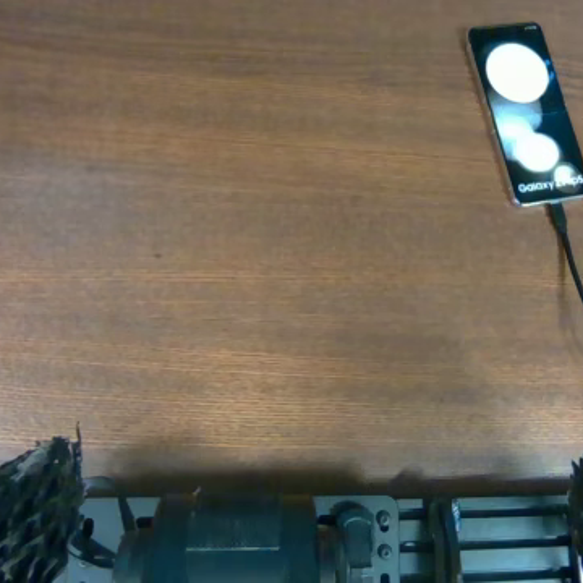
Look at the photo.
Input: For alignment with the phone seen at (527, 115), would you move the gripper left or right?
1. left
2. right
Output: 2.
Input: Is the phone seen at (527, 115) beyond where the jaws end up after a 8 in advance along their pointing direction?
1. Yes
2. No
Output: 1.
